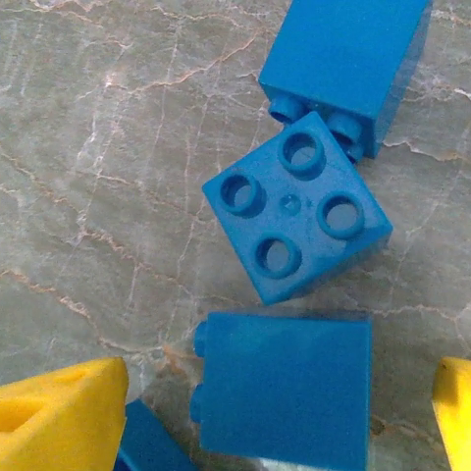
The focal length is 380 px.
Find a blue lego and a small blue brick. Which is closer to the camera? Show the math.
Blue lego: at (296, 210), depth: about 8.2 cm
Small blue brick: at (148, 448), depth: about 10.9 cm
Depths: 8.2 < 10.9
Closer to the camera: blue lego
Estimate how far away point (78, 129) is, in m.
0.147
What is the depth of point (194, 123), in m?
0.135
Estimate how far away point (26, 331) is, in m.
0.142
